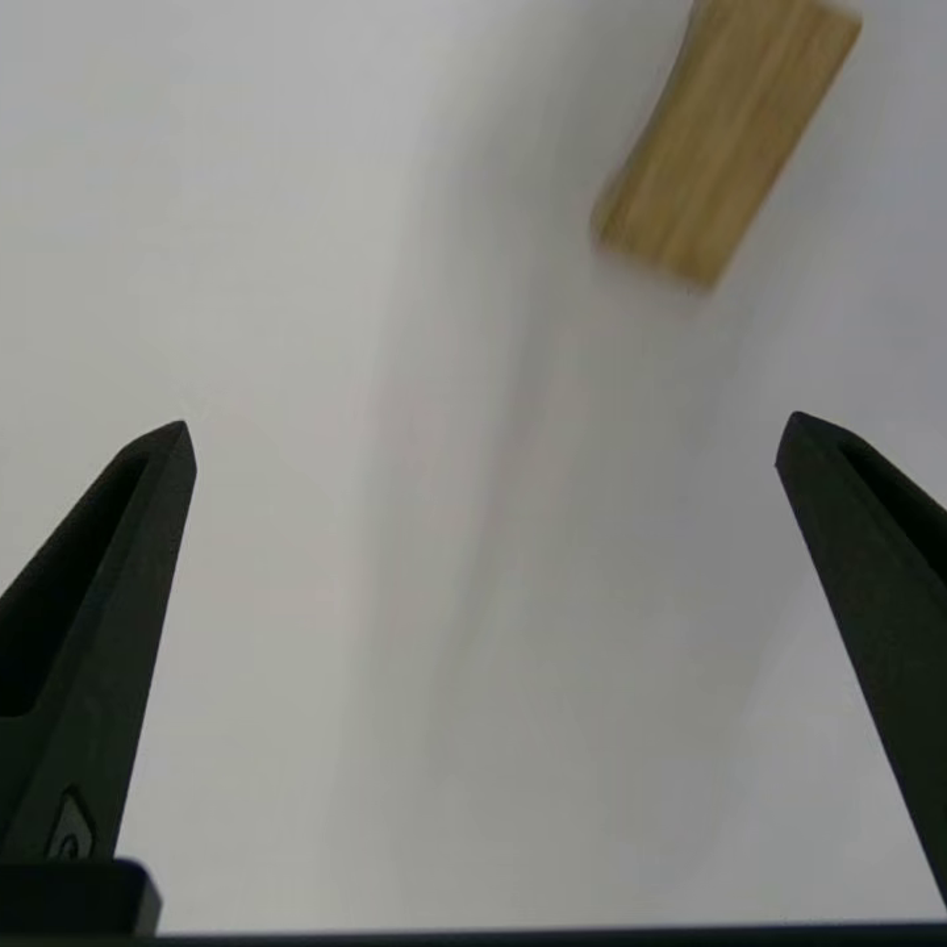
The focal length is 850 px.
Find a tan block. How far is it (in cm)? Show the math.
Pixel: (725, 137)
Edges: (661, 96), (788, 158)
Size in pixels = √((788 - 661)² + (158 - 96)²) = 141 px
Real size ≈ 2.9 cm
Depth = focal length × real size / size in pixels = 850 × 2.9 / 141 = 17.5 cm
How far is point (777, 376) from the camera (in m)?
0.225
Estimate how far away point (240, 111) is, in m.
0.213
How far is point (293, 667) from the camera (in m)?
0.293
